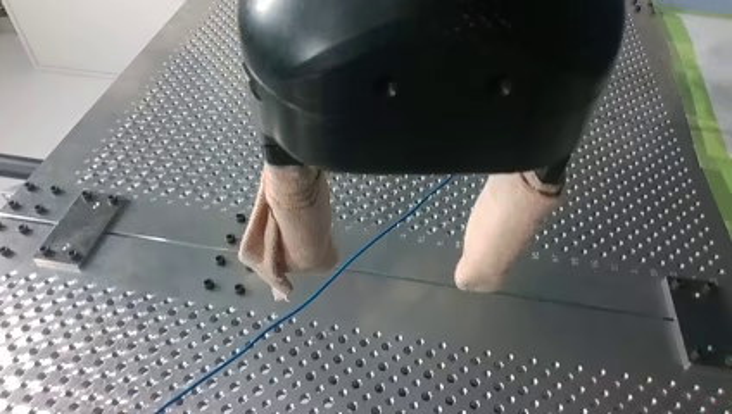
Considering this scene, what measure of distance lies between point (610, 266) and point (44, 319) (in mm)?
551

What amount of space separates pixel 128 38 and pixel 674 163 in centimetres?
169.6

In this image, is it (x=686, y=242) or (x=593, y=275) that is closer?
(x=593, y=275)

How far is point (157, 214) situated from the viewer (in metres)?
0.571

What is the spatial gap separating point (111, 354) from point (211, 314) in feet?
0.289

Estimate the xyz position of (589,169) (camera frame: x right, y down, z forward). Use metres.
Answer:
(0.267, -0.066, 0.646)

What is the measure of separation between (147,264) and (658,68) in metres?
0.779

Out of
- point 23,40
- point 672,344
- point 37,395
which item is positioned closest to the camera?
point 37,395

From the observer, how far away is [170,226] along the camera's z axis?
560 mm

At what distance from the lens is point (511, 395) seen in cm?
44.6

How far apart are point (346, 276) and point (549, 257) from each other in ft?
0.702

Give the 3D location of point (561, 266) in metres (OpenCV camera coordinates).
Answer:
(0.196, 0.045, 0.542)

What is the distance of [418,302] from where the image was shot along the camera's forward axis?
0.505m

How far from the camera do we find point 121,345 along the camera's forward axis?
46.4 cm

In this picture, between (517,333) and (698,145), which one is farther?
(698,145)

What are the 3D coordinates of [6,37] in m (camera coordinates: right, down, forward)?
(-1.426, -0.727, 2.036)

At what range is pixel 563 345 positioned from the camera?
18.88 inches

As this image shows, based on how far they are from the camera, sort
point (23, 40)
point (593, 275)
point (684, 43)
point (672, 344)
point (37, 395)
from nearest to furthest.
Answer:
point (37, 395) < point (672, 344) < point (593, 275) < point (684, 43) < point (23, 40)

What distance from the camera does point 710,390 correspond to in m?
0.455

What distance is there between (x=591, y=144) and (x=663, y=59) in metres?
0.283

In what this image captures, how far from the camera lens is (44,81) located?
6.048 ft

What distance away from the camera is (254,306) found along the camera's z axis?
19.53 inches

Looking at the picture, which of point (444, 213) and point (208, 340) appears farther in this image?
point (444, 213)
